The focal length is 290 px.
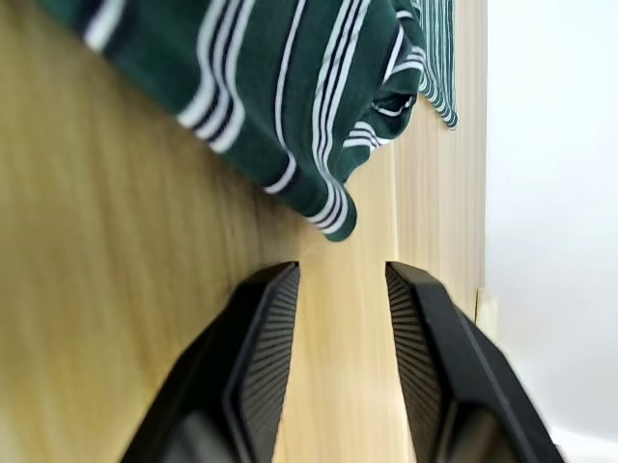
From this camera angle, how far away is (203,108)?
68mm

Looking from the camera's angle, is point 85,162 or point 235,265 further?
point 235,265

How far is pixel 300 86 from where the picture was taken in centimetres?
9.9

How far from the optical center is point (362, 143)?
143 millimetres

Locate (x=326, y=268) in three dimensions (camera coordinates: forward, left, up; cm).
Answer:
(13.8, -0.6, -1.0)

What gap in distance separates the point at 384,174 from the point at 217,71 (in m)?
0.133

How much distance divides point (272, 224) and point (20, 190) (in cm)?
6.5

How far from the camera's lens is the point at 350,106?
0.125 metres

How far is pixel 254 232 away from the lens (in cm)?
9.9

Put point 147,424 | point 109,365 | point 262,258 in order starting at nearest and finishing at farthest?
point 147,424
point 109,365
point 262,258

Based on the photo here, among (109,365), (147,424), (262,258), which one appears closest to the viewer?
(147,424)

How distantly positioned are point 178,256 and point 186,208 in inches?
0.51

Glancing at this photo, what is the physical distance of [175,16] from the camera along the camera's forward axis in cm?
6.4

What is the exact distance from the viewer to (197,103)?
68 mm

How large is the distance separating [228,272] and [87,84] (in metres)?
0.057

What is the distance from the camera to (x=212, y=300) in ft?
0.289

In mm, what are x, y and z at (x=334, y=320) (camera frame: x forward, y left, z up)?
(147, -10, -36)

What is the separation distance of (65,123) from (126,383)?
6.2cm

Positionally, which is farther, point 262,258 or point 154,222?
point 262,258

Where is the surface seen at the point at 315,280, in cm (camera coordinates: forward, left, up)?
(13.1, 0.0, -1.4)

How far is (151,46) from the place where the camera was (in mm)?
60

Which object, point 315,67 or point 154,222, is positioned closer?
point 154,222
